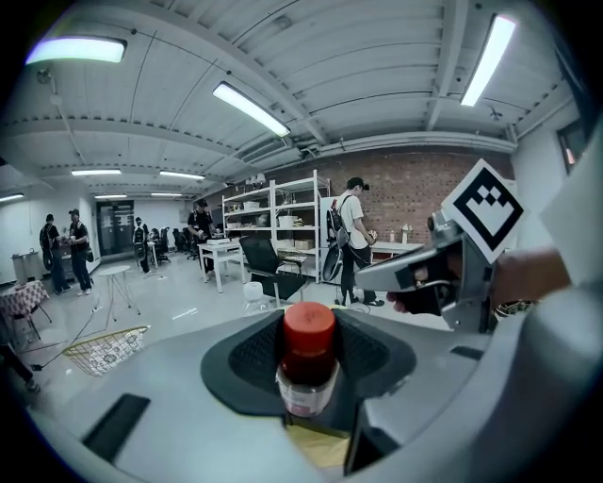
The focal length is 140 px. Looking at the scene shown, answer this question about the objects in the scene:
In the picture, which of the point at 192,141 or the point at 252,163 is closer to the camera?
the point at 192,141

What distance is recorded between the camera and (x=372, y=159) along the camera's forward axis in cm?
232.5

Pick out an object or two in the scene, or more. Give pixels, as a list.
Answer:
- small bottle [306,363]

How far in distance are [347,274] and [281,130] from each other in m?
2.261

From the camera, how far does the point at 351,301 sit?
6.044 ft

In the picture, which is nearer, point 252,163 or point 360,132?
point 360,132

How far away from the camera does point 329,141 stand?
2.576 meters

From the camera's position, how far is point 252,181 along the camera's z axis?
10.003ft

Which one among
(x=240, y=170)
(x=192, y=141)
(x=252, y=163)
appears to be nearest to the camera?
(x=192, y=141)

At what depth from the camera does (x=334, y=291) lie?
2180mm

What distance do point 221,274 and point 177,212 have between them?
408.8cm

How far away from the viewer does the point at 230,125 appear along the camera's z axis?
6.449ft

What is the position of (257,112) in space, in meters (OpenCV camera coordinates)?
(-0.552, -1.568, 1.359)

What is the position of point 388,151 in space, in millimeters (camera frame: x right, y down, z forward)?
(1596, -1646, 2151)

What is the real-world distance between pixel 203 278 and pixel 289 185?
2.534 metres

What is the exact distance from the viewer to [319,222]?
2480 mm

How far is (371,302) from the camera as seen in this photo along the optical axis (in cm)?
178.2

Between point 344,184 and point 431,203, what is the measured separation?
1639 millimetres
